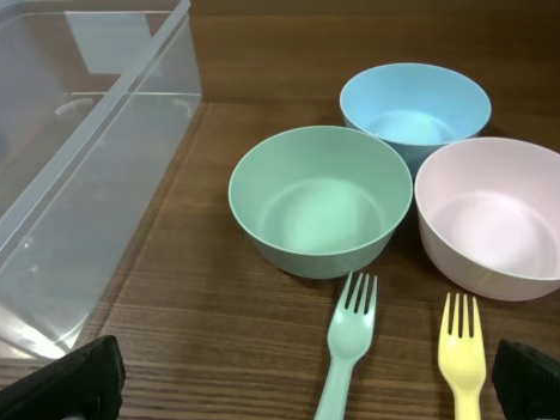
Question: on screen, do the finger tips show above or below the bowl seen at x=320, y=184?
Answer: Below

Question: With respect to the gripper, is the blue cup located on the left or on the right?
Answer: Right

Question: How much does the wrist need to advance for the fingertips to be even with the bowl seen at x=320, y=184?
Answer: 22.4 centimeters

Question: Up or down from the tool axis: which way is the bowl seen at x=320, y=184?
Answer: Down

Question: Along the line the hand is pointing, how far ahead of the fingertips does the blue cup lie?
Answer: 31.6 centimeters

